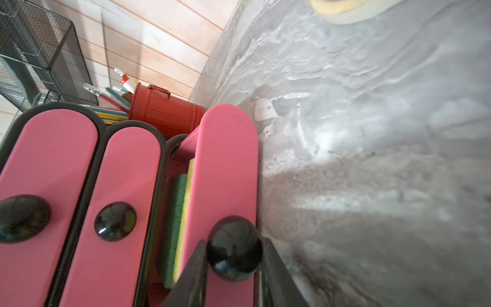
Q: Work out how far the black knob near (234, 247) is from the camera's viewpoint. Measure in centimeters. Digits only.
A: 8.2
Q: How wide does the black knob near (234, 247) measure? Measure in centimeters. Digits only.
A: 2.8
